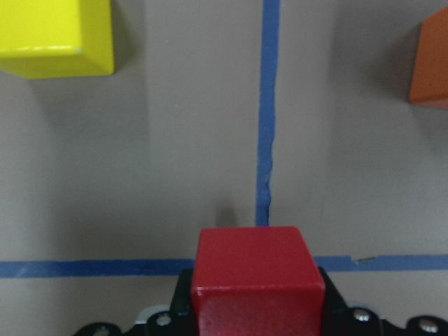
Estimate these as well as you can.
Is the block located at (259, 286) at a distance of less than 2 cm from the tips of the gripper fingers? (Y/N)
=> N.
